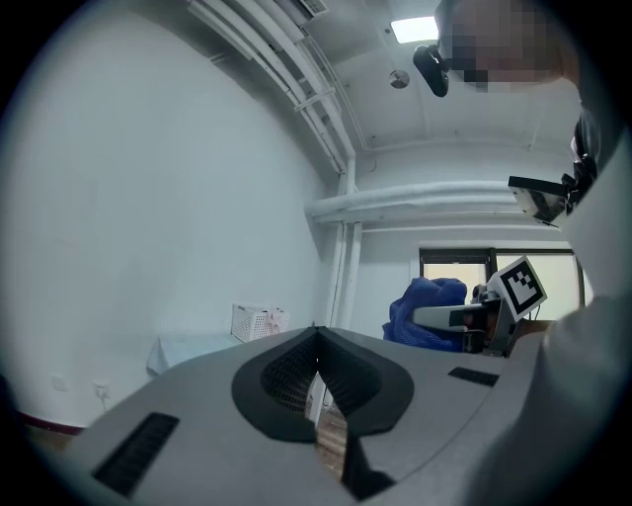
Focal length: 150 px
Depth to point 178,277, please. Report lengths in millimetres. Roughly 641mm
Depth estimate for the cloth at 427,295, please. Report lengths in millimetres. Roughly 170mm
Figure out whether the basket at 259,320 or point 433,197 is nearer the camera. The basket at 259,320
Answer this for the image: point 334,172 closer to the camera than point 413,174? No
